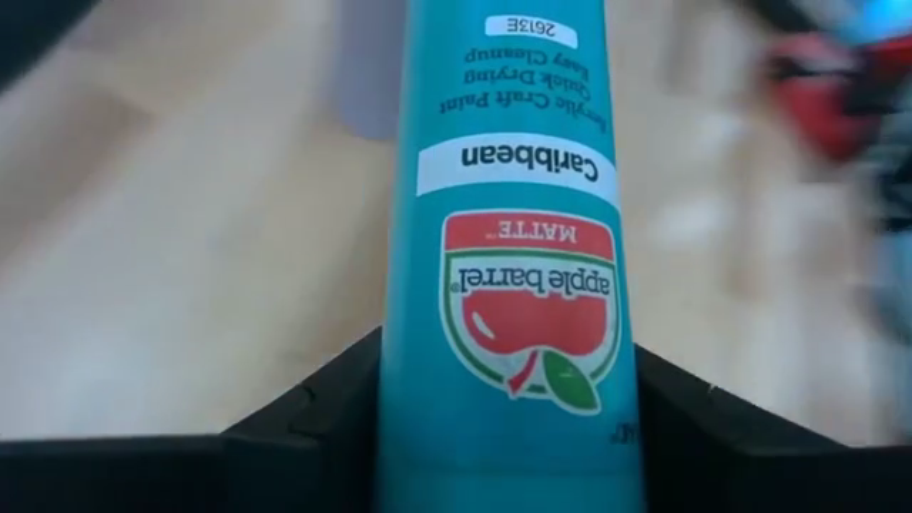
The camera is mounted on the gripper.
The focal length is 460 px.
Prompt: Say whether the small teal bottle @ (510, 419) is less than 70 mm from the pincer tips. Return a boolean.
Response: True

